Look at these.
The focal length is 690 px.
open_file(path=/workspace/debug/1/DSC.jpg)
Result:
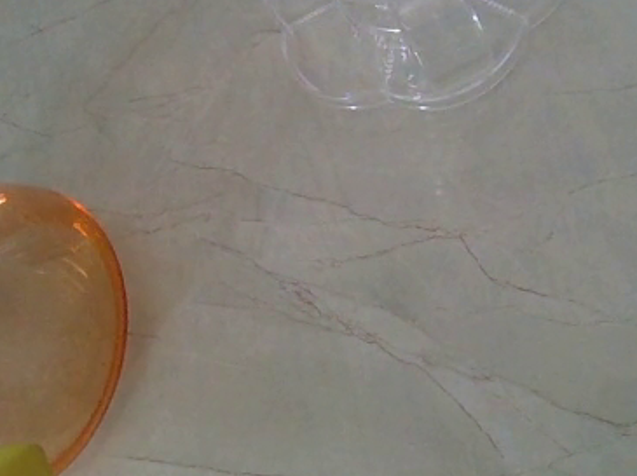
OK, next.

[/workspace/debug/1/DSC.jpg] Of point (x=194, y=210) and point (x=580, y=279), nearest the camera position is point (x=580, y=279).
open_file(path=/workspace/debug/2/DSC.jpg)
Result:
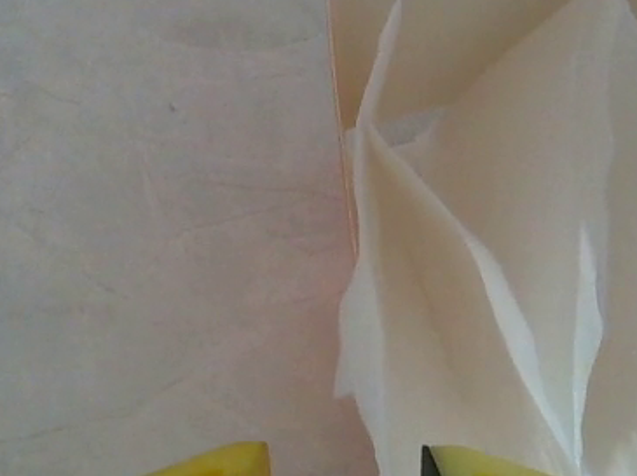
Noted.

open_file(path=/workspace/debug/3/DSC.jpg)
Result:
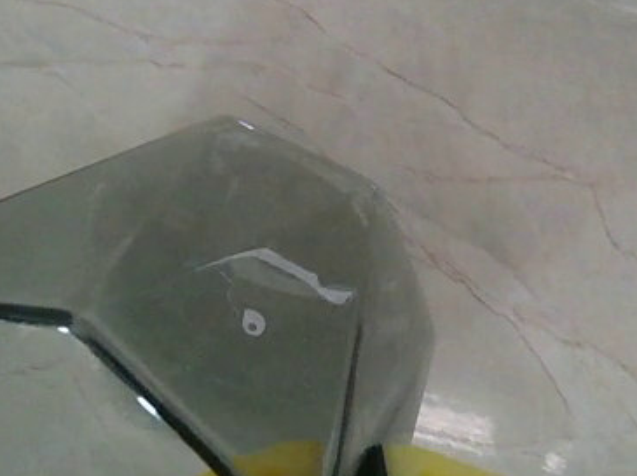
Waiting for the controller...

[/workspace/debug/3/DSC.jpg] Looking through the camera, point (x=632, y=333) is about 0.16 metres away.
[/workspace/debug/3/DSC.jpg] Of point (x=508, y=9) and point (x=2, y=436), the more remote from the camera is point (x=2, y=436).
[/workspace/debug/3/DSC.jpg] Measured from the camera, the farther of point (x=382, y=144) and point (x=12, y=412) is point (x=12, y=412).
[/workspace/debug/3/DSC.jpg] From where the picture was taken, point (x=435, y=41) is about 0.16 metres away.
